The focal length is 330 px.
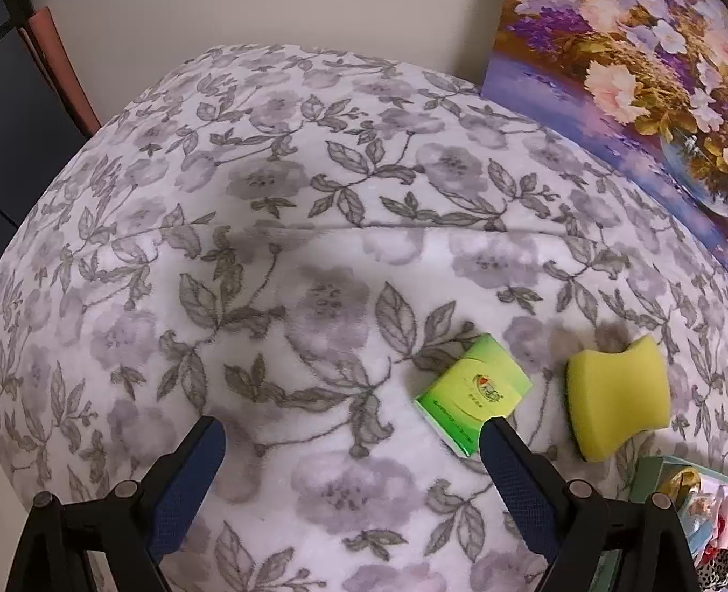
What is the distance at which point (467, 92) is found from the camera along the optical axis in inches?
13.66

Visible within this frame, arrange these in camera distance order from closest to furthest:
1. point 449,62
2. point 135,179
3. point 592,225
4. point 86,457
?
point 86,457, point 592,225, point 135,179, point 449,62

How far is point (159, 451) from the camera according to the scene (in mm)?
176

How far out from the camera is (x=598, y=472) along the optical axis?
17.2 cm

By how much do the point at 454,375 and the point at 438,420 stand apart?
28 mm

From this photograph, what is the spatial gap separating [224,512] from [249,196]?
0.807ft

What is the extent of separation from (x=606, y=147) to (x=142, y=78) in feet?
3.210

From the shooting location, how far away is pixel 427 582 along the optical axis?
14.6 cm

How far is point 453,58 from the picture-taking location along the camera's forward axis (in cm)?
36.9

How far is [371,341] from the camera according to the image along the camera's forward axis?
8.40 inches

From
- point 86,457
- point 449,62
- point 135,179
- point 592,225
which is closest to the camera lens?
point 86,457

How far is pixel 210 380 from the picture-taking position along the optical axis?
199 mm

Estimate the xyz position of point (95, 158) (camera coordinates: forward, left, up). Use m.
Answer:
(0.315, 0.365, 0.204)

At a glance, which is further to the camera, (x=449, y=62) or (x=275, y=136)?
(x=449, y=62)

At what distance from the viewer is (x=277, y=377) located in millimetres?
202

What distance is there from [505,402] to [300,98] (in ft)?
1.210

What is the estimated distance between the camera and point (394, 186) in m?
0.271

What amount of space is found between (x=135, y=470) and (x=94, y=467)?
0.047 m

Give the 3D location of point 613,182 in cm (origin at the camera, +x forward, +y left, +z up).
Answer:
(29.5, -29.6, 14.3)

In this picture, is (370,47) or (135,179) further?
(370,47)

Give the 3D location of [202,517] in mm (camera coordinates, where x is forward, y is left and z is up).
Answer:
(159, 105, -142)

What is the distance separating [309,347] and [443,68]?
428 millimetres
